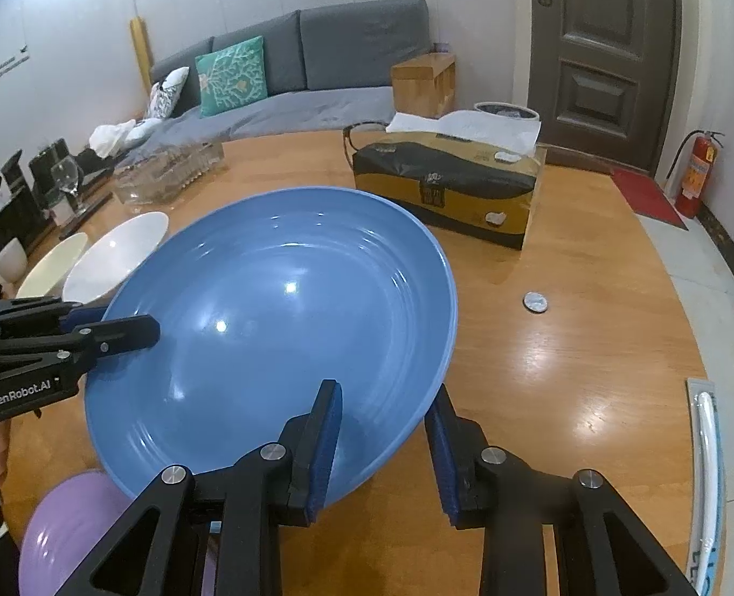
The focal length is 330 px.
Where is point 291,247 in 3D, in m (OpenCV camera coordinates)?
(-0.047, -0.031, 0.200)

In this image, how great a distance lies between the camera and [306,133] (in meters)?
0.53

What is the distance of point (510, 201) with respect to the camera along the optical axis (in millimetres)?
222

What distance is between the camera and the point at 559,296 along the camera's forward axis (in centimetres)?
21.6

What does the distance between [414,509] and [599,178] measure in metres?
0.45

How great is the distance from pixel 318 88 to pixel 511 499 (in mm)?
1728

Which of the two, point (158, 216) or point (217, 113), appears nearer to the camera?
point (158, 216)

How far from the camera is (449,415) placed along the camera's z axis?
0.10 meters

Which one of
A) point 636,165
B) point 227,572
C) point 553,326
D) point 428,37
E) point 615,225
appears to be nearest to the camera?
point 227,572

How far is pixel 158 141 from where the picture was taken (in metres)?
1.18

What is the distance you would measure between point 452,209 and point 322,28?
4.992ft

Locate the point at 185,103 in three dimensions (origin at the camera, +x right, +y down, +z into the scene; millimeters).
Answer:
(-1129, -1210, 1569)

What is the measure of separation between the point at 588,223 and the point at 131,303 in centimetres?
39.5

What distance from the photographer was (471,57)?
3.918 feet

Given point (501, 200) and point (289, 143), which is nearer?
point (501, 200)

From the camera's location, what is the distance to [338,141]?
478 millimetres

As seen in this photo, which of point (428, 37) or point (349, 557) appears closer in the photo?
point (349, 557)

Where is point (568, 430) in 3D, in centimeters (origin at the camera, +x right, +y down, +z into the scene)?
(11.1, 7.3, 14.9)

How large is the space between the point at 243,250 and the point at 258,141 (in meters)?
0.44

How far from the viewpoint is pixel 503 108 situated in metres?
1.19

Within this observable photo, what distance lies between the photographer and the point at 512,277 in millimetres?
234

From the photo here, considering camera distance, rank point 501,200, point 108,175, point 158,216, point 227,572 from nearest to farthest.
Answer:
point 227,572
point 501,200
point 158,216
point 108,175

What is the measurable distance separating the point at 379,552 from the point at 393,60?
160.3 centimetres
